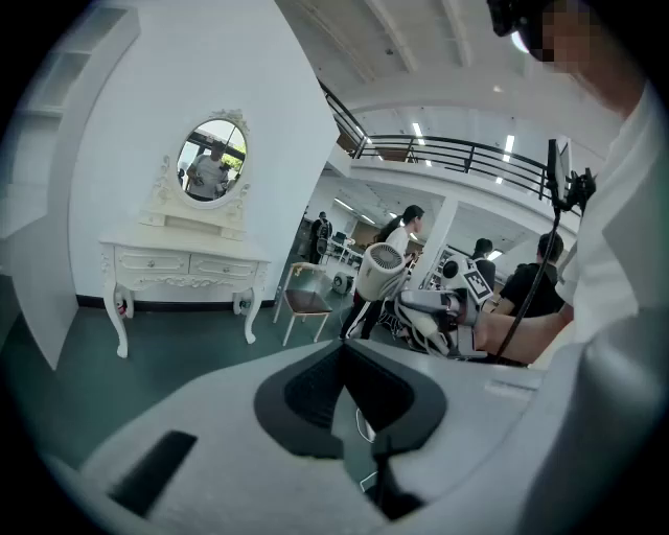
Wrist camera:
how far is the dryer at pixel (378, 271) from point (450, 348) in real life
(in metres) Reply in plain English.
They're about 0.17 m apart.
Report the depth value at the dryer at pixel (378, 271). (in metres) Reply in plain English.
The camera is 0.24 m from the dryer at pixel (378, 271).
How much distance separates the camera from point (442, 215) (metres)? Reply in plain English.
Roughly 2.57 m from the viewpoint.
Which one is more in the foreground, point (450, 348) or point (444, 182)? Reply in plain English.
Point (450, 348) is in front.
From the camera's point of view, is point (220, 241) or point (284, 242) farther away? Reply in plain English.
Point (284, 242).
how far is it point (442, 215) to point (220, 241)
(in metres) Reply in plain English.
Around 3.32 m, point to point.
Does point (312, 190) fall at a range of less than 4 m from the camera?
yes
